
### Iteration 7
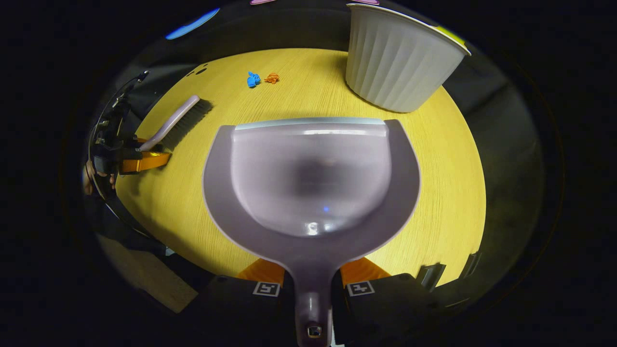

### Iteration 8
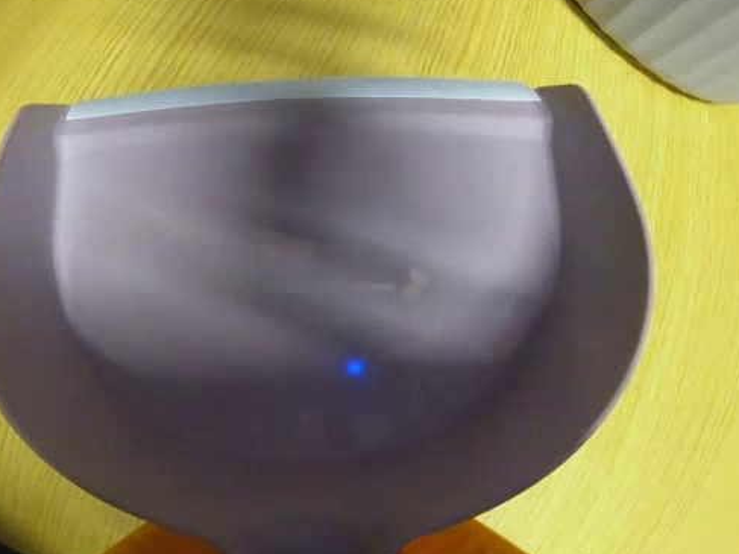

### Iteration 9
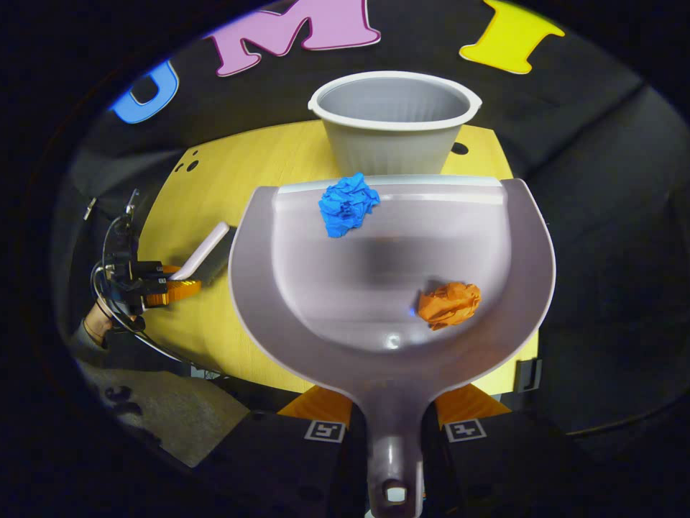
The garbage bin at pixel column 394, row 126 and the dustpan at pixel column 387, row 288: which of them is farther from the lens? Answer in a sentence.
The more distant is the garbage bin.
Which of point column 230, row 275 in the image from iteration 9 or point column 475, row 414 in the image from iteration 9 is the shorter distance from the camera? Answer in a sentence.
The nearer one is point column 475, row 414 in the image from iteration 9.
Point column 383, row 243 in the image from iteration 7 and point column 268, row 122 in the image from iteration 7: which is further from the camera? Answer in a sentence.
I'd go with point column 268, row 122 in the image from iteration 7.
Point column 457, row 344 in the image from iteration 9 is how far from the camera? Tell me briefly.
Roughly 4.9 in.
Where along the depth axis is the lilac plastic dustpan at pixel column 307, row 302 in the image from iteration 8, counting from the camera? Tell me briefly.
Close to 6.0 in.
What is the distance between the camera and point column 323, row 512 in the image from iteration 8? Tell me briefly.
4.5 in.
